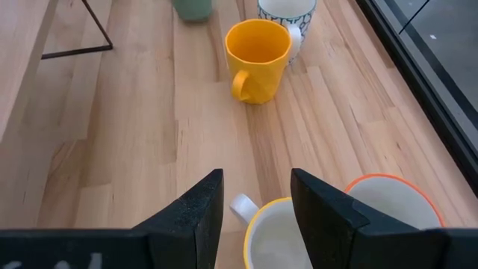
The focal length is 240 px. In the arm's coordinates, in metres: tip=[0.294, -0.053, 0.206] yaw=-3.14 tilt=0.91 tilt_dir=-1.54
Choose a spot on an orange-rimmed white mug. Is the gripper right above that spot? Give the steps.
Orange-rimmed white mug: pixel (388, 205)
Where the gripper would land: (256, 225)
Error right in the picture ≈ 0.128 m
Error up in the picture ≈ 0.021 m
Picture right, in the arm's axes = (cos(yaw), sin(yaw)) = (cos(-3.14), sin(-3.14)) = (-1.000, -0.002)
Picture up, in the arm's axes = (-sin(yaw), cos(yaw)) = (0.002, -1.000)
Move = error right * picture right + error up * picture up = 0.128 * (-1.000, -0.002) + 0.021 * (0.002, -1.000) = (-0.128, -0.021) m
Target = tip + move = (0.294, -0.053) + (-0.128, -0.021) = (0.166, -0.074) m
Distance to move = sqrt((-0.128)^2 + (-0.021)^2) = 0.130 m
Lined up (within 0.02 m)? 0.130 >= 0.02, so no
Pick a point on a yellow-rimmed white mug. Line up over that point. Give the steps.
Yellow-rimmed white mug: pixel (280, 235)
Where the gripper would land: (256, 225)
Error right in the picture ≈ 0.025 m
Error up in the picture ≈ -0.001 m
Picture right, in the arm's axes = (cos(yaw), sin(yaw)) = (cos(-3.14), sin(-3.14)) = (-1.000, -0.002)
Picture up, in the arm's axes = (-sin(yaw), cos(yaw)) = (0.002, -1.000)
Move = error right * picture right + error up * picture up = 0.025 * (-1.000, -0.002) + (-0.001) * (0.002, -1.000) = (-0.025, 0.001) m
Target = tip + move = (0.294, -0.053) + (-0.025, 0.001) = (0.269, -0.052) m
Distance to move = sqrt((-0.025)^2 + 0.001^2) = 0.025 m
Lined up before the move (within 0.02 m)? 0.025 >= 0.02, so no
